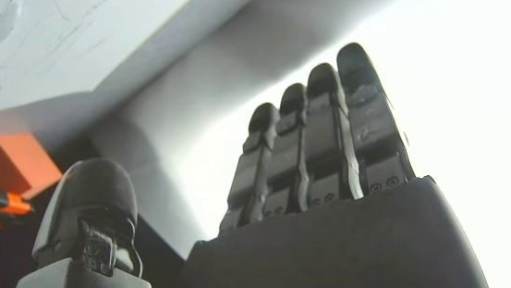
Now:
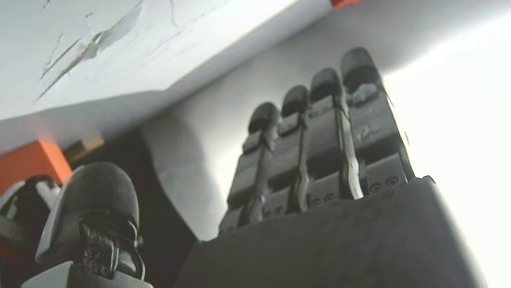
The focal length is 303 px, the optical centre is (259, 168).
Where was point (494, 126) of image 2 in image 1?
[425, 91]
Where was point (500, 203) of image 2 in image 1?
[440, 164]
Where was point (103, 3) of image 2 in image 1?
out of view
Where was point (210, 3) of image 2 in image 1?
out of view
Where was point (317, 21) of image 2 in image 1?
[246, 8]
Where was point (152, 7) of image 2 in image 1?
[28, 3]
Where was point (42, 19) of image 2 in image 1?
out of view
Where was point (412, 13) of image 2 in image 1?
out of view
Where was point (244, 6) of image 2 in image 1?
out of view
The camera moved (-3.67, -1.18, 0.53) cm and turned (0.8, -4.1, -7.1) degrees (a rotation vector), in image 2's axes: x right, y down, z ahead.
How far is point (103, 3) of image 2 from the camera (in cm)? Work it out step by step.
In image 1: out of view, so can't triangulate
Estimated depth ~ 12.0 cm
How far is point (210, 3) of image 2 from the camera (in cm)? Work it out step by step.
In image 1: out of view, so can't triangulate
Estimated depth ~ 16.7 cm
